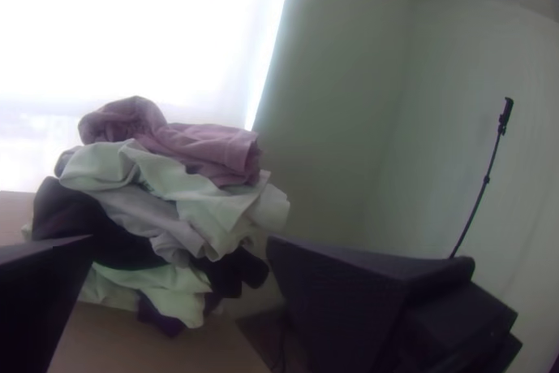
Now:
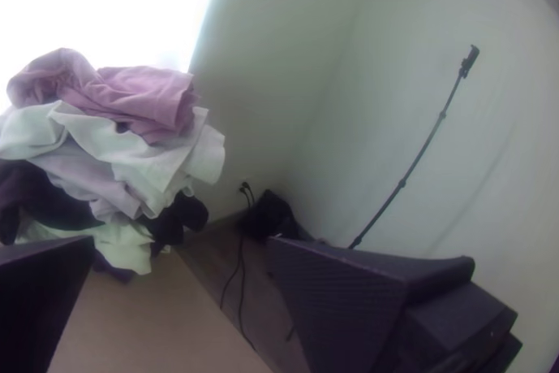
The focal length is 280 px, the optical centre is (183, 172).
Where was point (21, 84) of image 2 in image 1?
[93, 123]
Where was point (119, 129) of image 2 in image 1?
[189, 171]
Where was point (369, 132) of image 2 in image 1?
[418, 215]
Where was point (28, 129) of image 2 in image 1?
[96, 162]
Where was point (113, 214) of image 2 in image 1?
[175, 250]
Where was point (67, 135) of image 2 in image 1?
[136, 173]
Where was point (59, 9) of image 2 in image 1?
[128, 76]
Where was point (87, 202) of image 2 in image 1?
[147, 238]
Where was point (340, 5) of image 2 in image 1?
[385, 87]
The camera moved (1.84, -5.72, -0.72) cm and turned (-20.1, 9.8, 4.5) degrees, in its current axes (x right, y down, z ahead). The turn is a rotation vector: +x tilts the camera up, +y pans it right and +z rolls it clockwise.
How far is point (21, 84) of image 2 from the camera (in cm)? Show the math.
Same point in image 1: (93, 123)
Lens distortion: too large to triangulate
Depth ≈ 29.5 cm
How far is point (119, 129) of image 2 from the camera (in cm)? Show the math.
Same point in image 1: (189, 171)
Lens distortion: small
With the camera's turn undone = (189, 171) rotated by (20.1, -9.8, -4.5) degrees = (135, 69)
Shift in y = 69 − 129 = -60 px
Pixels from centre = 69 − 172 = -103 px
Depth = (focal length × move down − pixels from centre × move ahead) ÷ shift = (280 × (-5.72) − (-103) × (-0.72)) ÷ (-60) = (-1601.6 − 74.16) ÷ (-60) = -1675.76 ÷ (-60) = 27.9 cm
